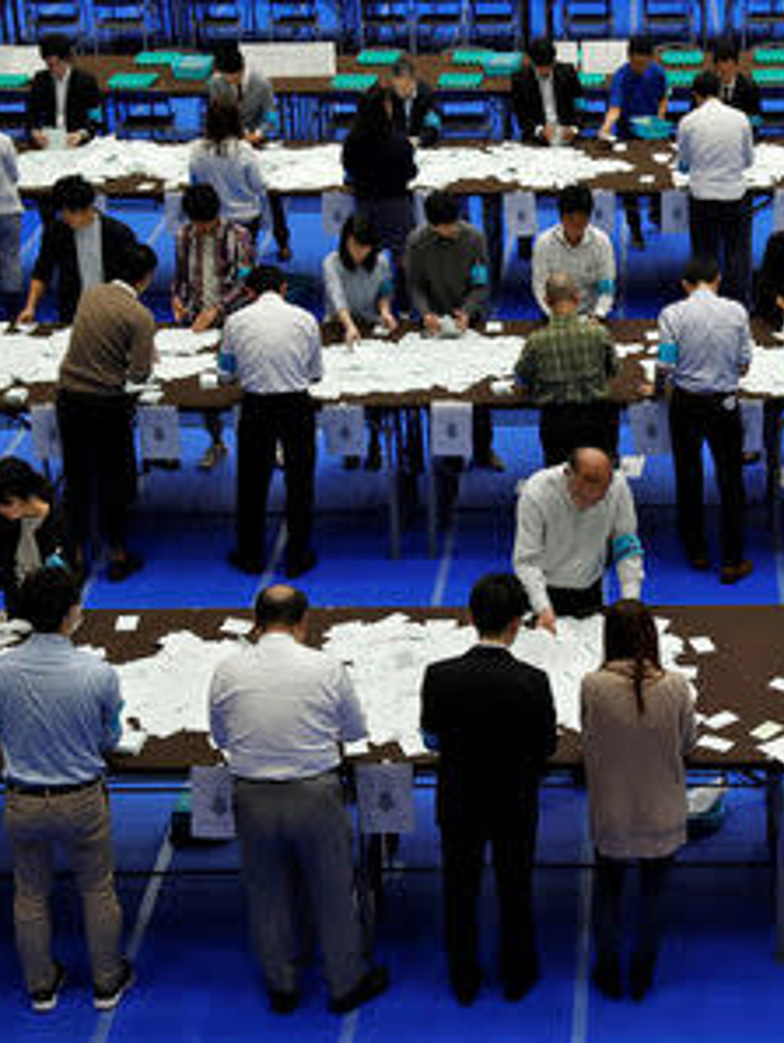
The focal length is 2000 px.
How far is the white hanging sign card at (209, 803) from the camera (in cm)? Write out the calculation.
Endpoints: (209, 765), (213, 841)
Actual span ≈ 26.3 cm
Apparent span = √((213 − 209)² + (841 − 765)²) = 76 px
Distance = focal length × actual span / apparent span = 2000 × 26.3 / 76 = 692.1 cm
